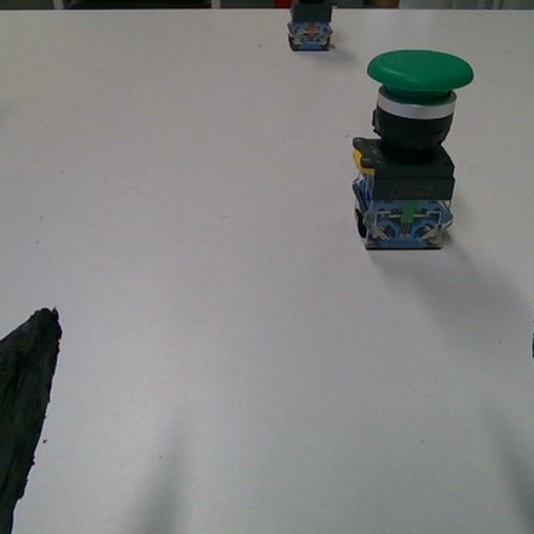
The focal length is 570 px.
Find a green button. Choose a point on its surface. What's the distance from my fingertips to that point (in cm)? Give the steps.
Where the fingertips would meet: at (285, 326), depth: about 10.0 cm
Green button: at (413, 74), depth: about 20.3 cm
Forward = object depth - fingertip depth = 20.3 - 10.0 = 10.3 cm
Right of the fingertips: about 5.4 cm
Down from the fingertips: about -6.7 cm
Straight-line distance = sqrt(forward^2 + right^2 + down^2) = sqrt(10.3^2 + 5.4^2 + (-6.7)^2) = 13.4 cm
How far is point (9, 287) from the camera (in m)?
0.23
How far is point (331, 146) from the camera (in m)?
0.34
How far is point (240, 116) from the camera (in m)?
0.38
